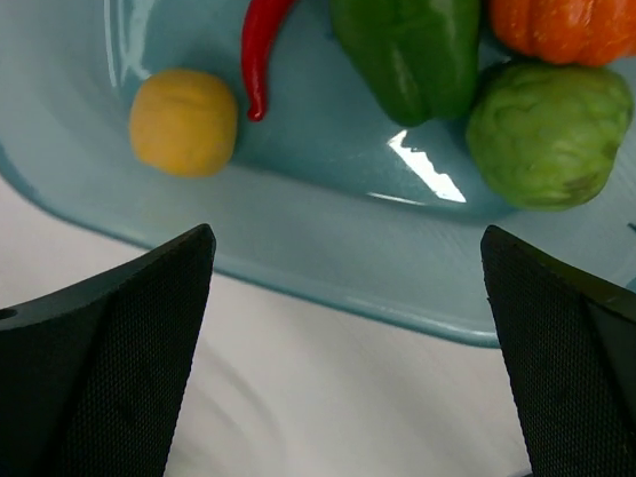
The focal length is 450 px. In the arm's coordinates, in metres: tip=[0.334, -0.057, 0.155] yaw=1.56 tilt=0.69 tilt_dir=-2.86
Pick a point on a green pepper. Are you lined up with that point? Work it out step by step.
Green pepper: at (406, 1)
Where the gripper would land if lowered vertically: (398, 182)
Gap right in the picture ~ 0.013 m
Gap up in the picture ~ 0.090 m
Picture right, in the arm's axes = (cos(yaw), sin(yaw)) = (cos(1.56), sin(1.56)) = (0.011, 1.000)
Picture up, in the arm's axes = (-sin(yaw), cos(yaw)) = (-1.000, 0.011)
Move = gap right * picture right + gap up * picture up = 0.013 * (0.011, 1.000) + 0.090 * (-1.000, 0.011) = (-0.090, 0.014) m
Goal = tip + move = (0.334, -0.057) + (-0.090, 0.014) = (0.244, -0.043) m
Distance to move = sqrt((-0.090)**2 + 0.014**2) = 0.091 m
Lined up (within 0.02 m)? 0.091 >= 0.02, so no
